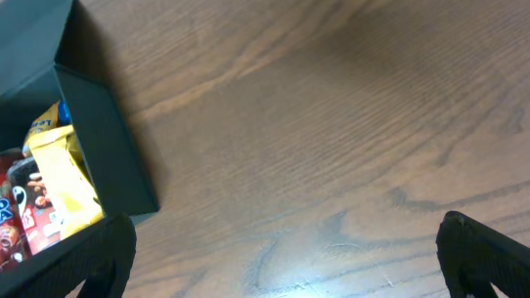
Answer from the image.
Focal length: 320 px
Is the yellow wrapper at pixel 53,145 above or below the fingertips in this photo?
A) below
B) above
B
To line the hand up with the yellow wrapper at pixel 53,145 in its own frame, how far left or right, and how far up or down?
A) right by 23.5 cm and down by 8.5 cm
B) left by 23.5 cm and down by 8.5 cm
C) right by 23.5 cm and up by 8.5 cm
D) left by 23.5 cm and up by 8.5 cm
B
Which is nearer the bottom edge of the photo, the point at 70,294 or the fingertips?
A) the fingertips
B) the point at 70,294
B
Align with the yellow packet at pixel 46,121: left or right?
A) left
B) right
A
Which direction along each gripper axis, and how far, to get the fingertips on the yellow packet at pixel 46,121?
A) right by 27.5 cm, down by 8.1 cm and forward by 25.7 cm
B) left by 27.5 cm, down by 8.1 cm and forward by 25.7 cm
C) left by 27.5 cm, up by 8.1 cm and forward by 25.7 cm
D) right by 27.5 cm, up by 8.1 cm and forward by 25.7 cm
B
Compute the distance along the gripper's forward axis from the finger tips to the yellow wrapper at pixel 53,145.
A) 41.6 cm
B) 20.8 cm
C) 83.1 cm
B
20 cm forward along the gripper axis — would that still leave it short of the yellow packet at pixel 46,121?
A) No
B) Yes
B
